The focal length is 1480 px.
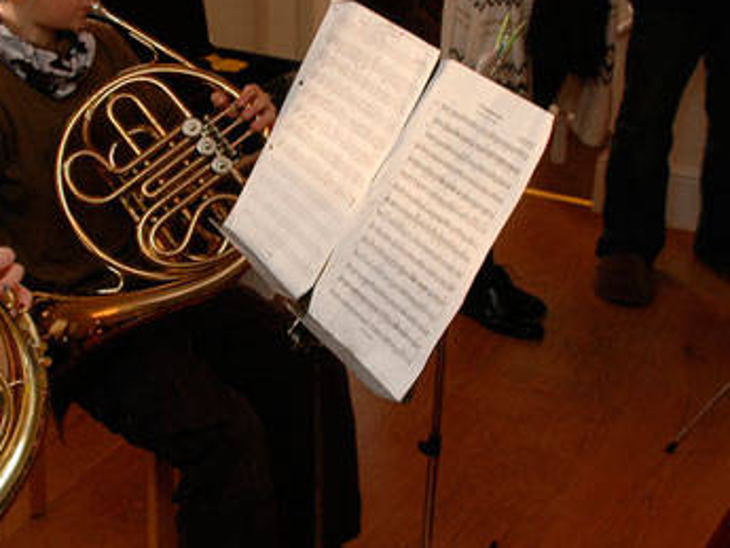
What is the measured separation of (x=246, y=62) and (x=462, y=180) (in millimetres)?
1923

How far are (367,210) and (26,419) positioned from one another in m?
0.40

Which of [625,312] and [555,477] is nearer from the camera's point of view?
[555,477]

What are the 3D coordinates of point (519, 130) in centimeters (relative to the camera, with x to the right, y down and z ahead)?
(15, -14, 144)

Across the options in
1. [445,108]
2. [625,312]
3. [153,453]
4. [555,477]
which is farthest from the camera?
[625,312]

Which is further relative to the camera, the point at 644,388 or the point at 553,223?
the point at 553,223

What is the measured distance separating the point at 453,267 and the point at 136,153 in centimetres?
71

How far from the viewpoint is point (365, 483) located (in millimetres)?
2691

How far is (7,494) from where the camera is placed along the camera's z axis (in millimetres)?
1408

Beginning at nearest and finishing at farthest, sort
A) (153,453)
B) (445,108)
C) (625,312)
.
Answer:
1. (445,108)
2. (153,453)
3. (625,312)

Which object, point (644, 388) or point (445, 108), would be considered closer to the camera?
point (445, 108)

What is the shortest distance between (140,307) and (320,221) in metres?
0.42

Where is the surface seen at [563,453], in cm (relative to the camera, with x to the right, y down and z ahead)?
(37, 34, 282)

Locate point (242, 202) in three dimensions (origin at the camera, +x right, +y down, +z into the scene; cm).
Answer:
(-14, -8, 167)

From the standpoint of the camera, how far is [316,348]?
1681mm

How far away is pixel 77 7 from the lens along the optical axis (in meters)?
2.08

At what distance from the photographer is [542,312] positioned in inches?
129

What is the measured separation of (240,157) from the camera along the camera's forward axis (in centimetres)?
207

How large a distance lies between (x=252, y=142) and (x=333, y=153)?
1.13 meters

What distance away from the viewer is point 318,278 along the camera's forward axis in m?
1.54

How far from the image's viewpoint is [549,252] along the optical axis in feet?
11.8

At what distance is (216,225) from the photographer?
2.05 m

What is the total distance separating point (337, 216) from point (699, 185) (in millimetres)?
2274
